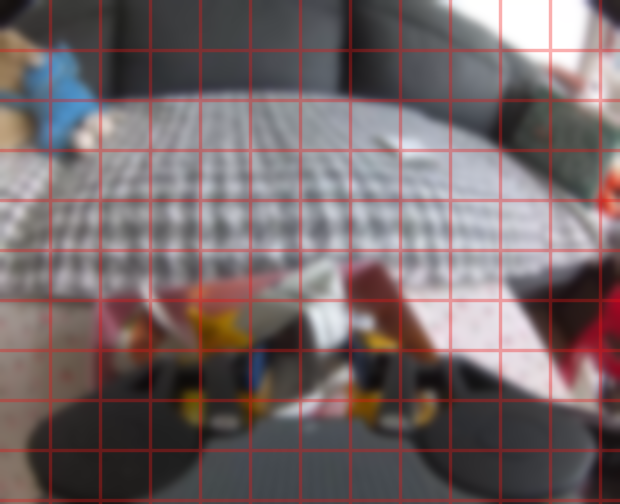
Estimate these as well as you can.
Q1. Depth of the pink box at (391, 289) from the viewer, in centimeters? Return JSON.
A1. {"value_cm": 25.0}

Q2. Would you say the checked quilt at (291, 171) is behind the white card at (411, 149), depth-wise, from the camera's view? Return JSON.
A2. {"value": false}

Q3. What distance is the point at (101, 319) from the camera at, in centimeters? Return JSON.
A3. {"value_cm": 18.0}

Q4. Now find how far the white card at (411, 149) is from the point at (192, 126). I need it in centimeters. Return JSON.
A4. {"value_cm": 34.8}

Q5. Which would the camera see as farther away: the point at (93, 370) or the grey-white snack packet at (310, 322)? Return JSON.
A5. {"value": "point at (93, 370)"}

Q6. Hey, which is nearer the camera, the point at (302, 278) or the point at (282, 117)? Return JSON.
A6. {"value": "point at (302, 278)"}

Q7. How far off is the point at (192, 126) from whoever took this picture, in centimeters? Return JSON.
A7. {"value_cm": 40.0}

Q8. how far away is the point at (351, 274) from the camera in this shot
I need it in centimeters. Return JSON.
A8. {"value_cm": 26.2}

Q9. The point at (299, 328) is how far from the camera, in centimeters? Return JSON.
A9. {"value_cm": 12.0}

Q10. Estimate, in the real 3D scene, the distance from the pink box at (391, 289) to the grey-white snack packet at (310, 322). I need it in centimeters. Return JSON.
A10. {"value_cm": 15.2}

